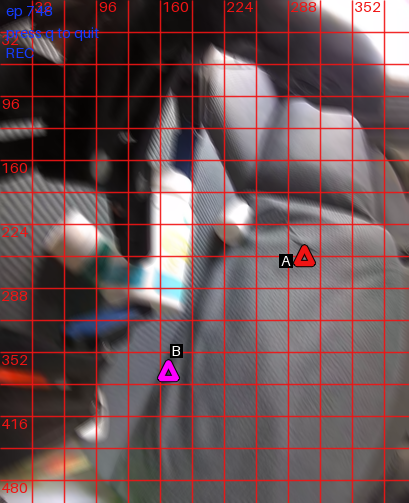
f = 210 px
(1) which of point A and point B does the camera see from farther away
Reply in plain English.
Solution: Point A, I'd say.
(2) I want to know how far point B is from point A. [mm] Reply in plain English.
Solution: Just about 246 millimetres.
